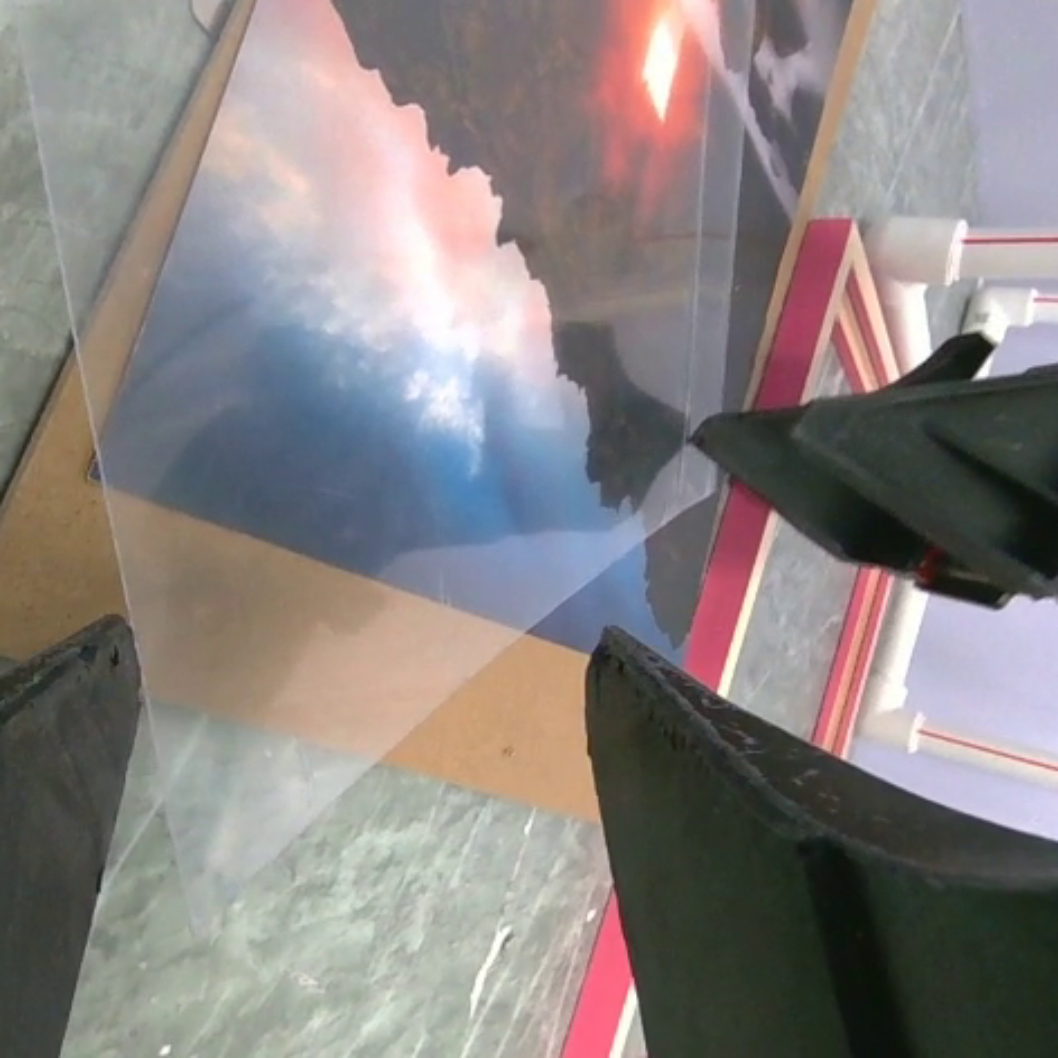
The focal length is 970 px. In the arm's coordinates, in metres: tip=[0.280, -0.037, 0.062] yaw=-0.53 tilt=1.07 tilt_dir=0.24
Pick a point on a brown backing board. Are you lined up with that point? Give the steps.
Brown backing board: pixel (498, 743)
Where the gripper would land, going straight down: (148, 580)
Error right in the image ≈ 0.130 m
Error up in the image ≈ -0.081 m
Image right, in the arm's axes = (cos(yaw), sin(yaw)) = (cos(-0.53), sin(-0.53)) = (0.863, -0.506)
Image up, in the arm's axes = (-sin(yaw), cos(yaw)) = (0.506, 0.863)
Move = error right · image right + error up · image up = 0.130 · (0.863, -0.506) + (-0.081) · (0.506, 0.863) = (0.071, -0.136) m
Target = tip + move = (0.280, -0.037) + (0.071, -0.136) = (0.351, -0.173) m
Length of the move = √(0.071² + (-0.136)²) = 0.153 m
Lined up (within 0.02 m)? 0.153 ≥ 0.02, so no
